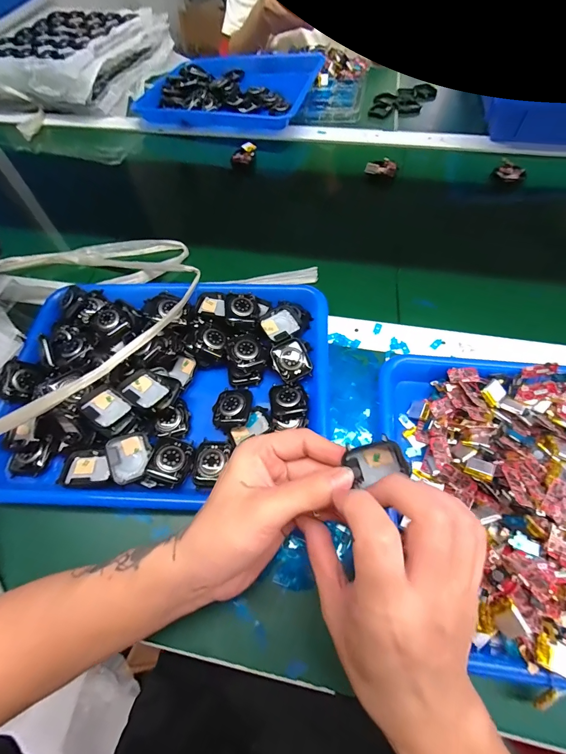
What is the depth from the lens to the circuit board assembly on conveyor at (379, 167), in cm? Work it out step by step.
Edges: (365, 165), (397, 169)
True size across the view ≈ 5.3 cm
Apparent size = √((397 - 365)² + (169 - 165)²) = 32 px
Focal length ≈ 330 px
Depth = focal length · true size / apparent size = 330 · 5.3 / 32 = 54.7 cm
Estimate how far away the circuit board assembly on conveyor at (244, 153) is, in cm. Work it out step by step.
Edges: (232, 154), (255, 154)
True size across the view ≈ 4.0 cm
Apparent size = 255 - 232 = 23 px
Depth = focal length · true size / apparent size = 330 · 4.0 / 23 = 57.4 cm
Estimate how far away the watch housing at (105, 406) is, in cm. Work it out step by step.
Edges: (90, 392), (118, 421)
True size across the view ≈ 3.9 cm
Apparent size = √((118 - 90)² + (421 - 392)²) = 40 px
Depth = focal length · true size / apparent size = 330 · 3.9 / 40 = 32.2 cm
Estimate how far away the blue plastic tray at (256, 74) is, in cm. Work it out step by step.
Edges: (132, 102), (304, 102)
True size across the view ≈ 34.2 cm
Apparent size = 304 - 132 = 172 px
Depth = focal length · true size / apparent size = 330 · 34.2 / 172 = 65.6 cm
